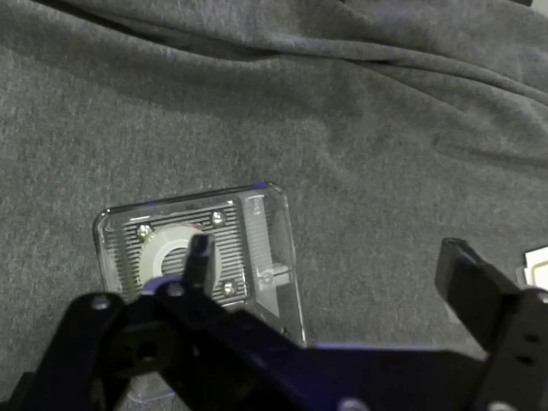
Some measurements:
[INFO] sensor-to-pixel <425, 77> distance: 335 millimetres
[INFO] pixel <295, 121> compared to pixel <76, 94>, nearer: Pixel <76, 94>
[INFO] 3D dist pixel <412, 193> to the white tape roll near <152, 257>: 216 millimetres
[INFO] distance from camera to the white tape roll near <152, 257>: 293 millimetres
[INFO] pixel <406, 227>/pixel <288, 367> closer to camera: Pixel <288, 367>
